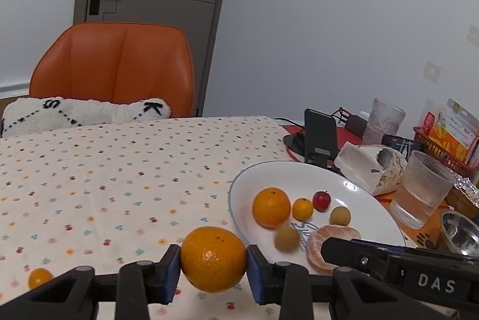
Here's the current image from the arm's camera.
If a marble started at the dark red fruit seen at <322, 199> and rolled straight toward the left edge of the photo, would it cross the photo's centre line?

Yes.

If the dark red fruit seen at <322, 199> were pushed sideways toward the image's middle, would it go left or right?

Left.

